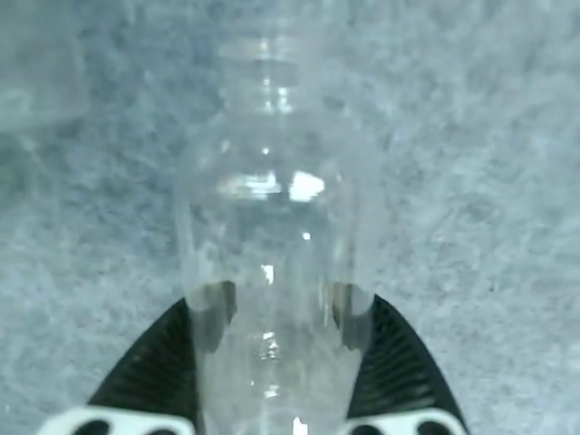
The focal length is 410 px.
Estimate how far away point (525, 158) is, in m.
0.112
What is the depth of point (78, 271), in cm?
12.9
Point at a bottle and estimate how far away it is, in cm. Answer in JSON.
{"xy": [266, 199], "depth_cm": 10.9}
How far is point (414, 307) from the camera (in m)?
0.132
